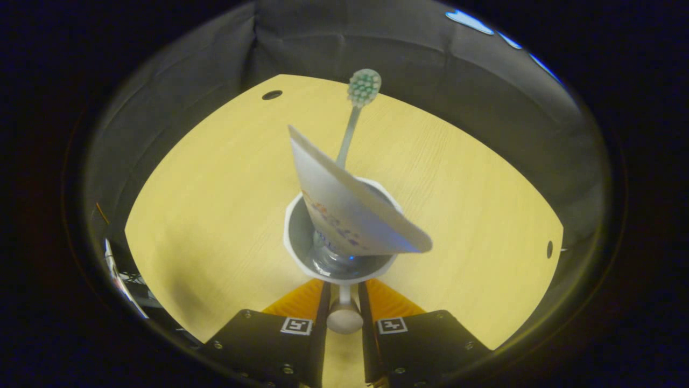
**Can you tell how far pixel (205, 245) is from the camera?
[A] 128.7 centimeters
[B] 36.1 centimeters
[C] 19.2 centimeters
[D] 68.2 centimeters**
[C]

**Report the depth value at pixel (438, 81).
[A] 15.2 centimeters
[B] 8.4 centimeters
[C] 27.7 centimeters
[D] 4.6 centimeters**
[C]

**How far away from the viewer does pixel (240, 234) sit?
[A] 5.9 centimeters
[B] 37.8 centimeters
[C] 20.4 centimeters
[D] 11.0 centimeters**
[C]

